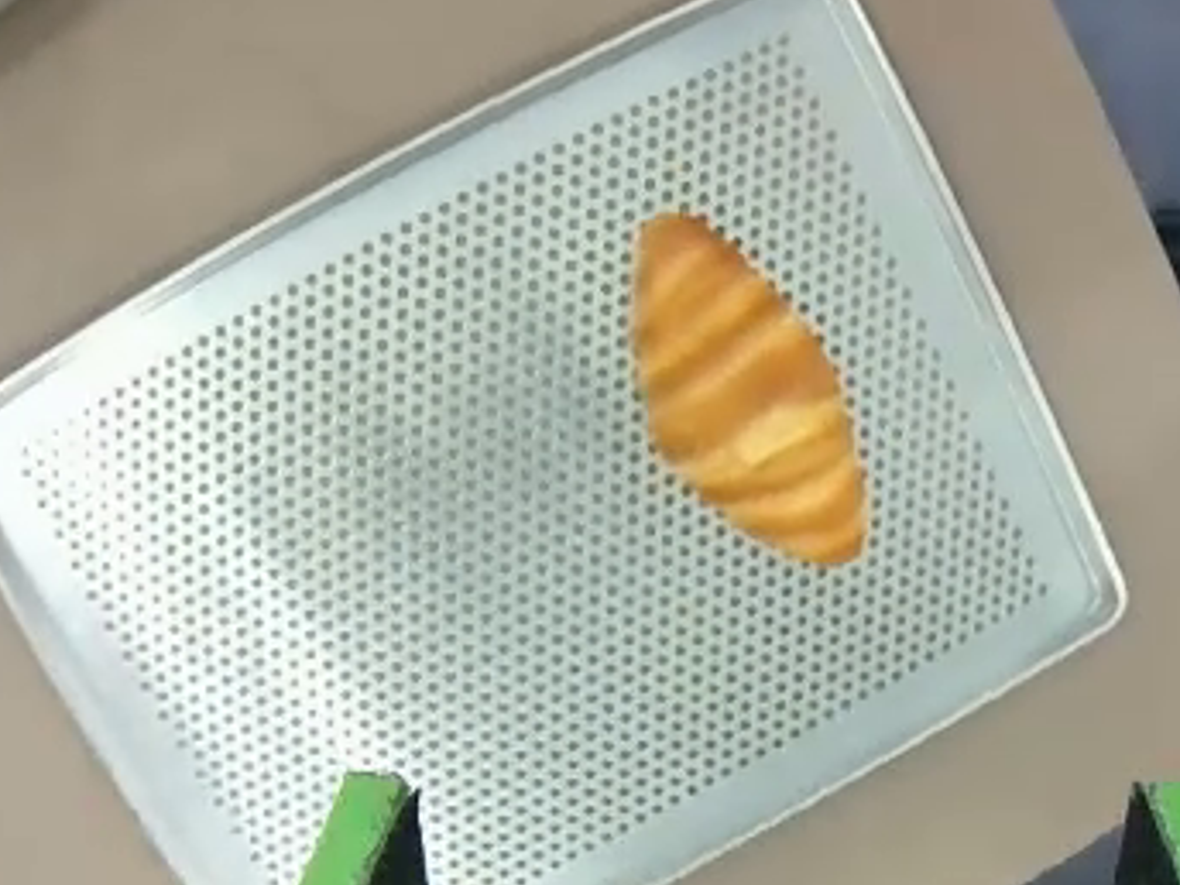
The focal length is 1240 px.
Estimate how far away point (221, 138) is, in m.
0.433
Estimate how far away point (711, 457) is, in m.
0.444
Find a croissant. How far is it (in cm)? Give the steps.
Location: (746, 382)
Edge pixels: (696, 215), (786, 557)
Size in pixels = √((786 - 696)² + (557 - 215)²) = 354 px
Physical size ≈ 13.2 cm
Distance from the camera = focal length · physical size / size in pixels = 1240 · 13.2 / 354 = 46.2 cm
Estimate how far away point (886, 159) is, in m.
0.484
